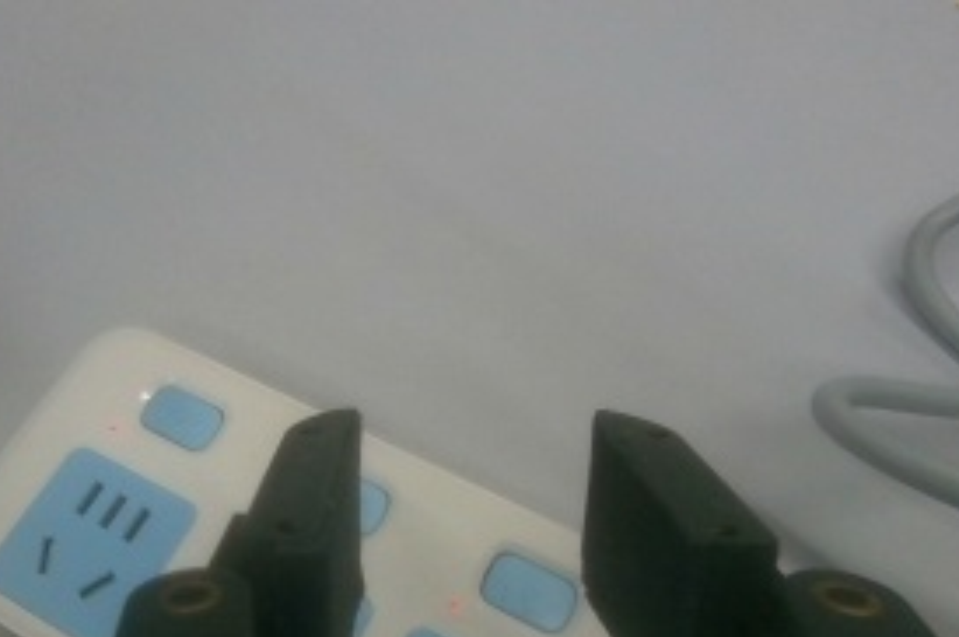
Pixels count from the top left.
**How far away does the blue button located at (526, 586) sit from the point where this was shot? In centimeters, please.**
15.0cm

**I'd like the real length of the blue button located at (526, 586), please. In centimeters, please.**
1.8cm

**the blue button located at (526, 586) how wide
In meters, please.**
0.011m

